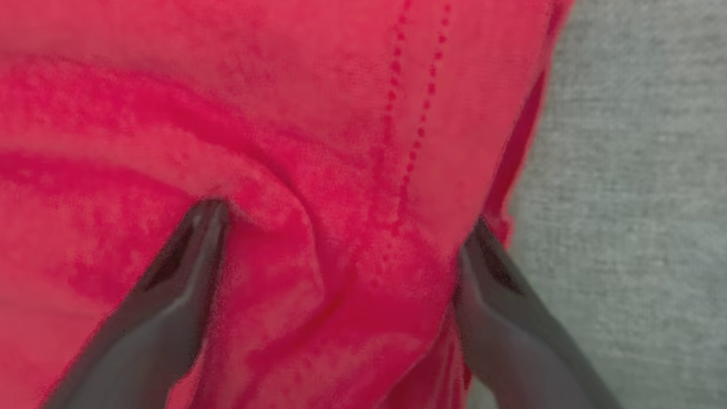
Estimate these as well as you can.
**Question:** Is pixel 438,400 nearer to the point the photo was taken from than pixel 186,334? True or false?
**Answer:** false

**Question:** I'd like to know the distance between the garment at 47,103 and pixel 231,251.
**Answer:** 4.5 cm

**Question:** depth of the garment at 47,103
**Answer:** 9.6 cm

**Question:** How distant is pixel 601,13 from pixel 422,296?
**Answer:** 5.1 cm

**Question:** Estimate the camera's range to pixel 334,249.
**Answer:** 9.4 cm

